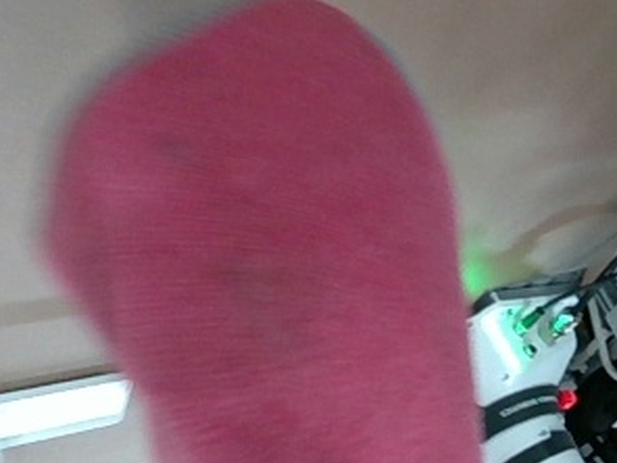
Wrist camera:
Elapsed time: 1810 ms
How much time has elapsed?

1810 ms have elapsed.

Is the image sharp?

No, it's somewhat blurry.

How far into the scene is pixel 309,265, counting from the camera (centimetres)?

22.8

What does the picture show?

A large pinkish-red fabric-like object fills the middle of the view, with a pale surface behind it, a bright light panel at lower left, and white and black equipment with green lights at lower right.

